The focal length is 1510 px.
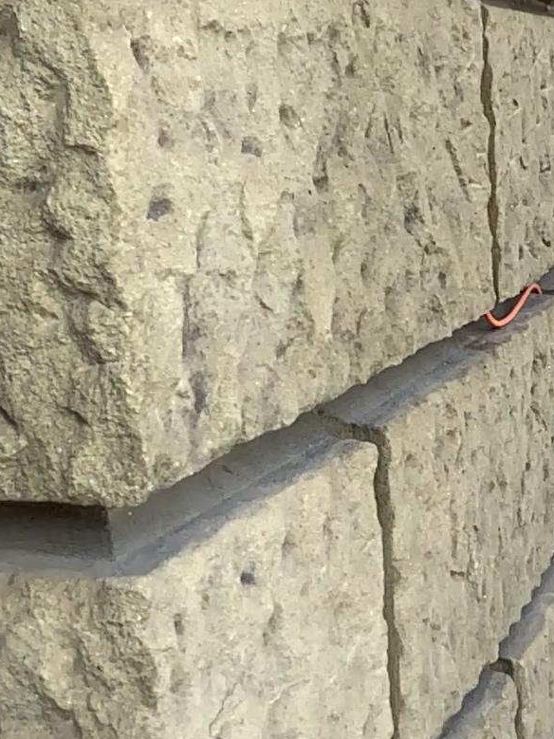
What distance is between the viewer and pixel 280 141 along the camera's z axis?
149 cm

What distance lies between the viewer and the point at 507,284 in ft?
7.82

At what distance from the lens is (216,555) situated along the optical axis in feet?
4.52

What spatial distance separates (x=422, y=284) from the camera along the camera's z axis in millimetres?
1937

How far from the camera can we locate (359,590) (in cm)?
171

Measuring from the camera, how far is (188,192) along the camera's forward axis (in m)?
1.31

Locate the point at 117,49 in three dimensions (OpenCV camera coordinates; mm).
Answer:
(-125, -252, 1206)

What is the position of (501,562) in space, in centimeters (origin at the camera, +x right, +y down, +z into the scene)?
(35, 30, 232)

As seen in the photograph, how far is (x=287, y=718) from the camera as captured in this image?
59.8 inches

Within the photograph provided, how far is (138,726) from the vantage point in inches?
50.2

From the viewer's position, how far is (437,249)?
6.55 feet

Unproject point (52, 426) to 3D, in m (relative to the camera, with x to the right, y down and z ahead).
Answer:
(-0.18, 0.05, 1.24)
